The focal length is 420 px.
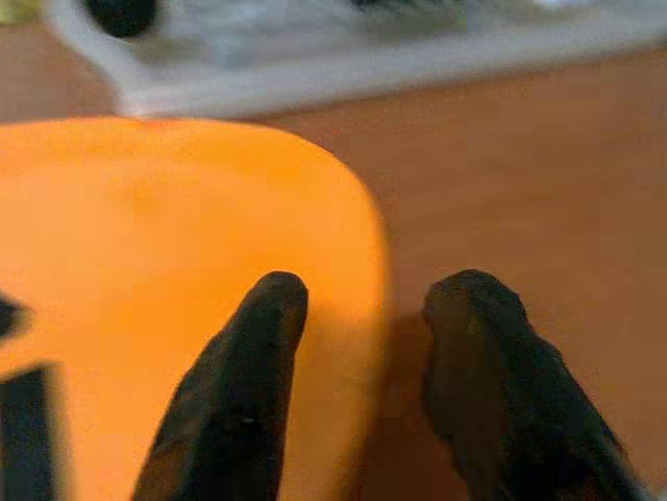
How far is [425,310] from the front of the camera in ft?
0.35

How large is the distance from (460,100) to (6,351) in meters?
0.25

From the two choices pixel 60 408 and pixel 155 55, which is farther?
pixel 155 55

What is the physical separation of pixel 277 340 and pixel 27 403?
97 mm

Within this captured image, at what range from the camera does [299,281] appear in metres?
0.10

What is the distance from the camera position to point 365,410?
0.354ft

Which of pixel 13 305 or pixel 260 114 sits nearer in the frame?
pixel 13 305

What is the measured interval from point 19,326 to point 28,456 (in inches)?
1.72

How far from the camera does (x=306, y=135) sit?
217 mm

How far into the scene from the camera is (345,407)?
0.11m

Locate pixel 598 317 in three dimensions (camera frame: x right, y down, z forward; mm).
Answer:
(96, 25, 151)

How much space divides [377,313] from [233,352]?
0.228 feet

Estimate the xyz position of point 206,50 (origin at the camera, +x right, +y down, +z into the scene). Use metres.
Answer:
(-0.074, -0.116, 0.246)

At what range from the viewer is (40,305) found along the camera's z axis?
141mm

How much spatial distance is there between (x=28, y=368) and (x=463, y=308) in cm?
12.9

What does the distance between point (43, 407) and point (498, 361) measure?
0.413 ft

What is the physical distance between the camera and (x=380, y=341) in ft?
0.41

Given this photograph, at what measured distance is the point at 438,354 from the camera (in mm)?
98

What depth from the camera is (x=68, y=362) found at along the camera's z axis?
129 mm

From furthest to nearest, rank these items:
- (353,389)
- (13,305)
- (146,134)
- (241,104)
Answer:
(241,104) > (146,134) > (13,305) > (353,389)

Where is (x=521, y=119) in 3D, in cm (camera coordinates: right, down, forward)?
(11.0, -7.5, 24.4)

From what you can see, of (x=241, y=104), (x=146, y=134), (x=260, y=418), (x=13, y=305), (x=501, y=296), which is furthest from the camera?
(x=241, y=104)
